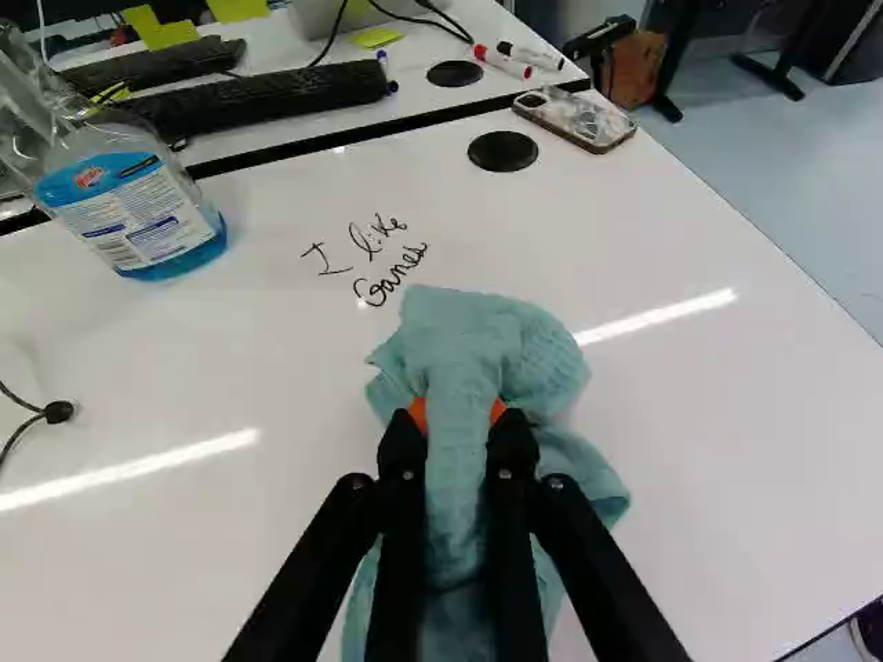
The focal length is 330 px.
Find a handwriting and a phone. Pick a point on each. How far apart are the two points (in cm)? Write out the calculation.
Handwriting: pixel (375, 295), depth ≈ 31.2 cm
Phone: pixel (596, 127), depth ≈ 41.9 cm
Gap across the image ≈ 34.5 cm
Depth gap = 41.9 - 31.2 = 10.7 cm
Straight-line distance = √(gap across the image² + depth gap²) = √(34.5² + 10.7²) = 36.1 cm
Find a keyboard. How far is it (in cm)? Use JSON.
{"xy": [145, 69], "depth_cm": 55.1}
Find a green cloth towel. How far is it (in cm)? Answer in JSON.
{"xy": [464, 348], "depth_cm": 15.6}
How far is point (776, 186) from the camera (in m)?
1.526
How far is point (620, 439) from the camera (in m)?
0.236
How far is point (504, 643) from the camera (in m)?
0.078
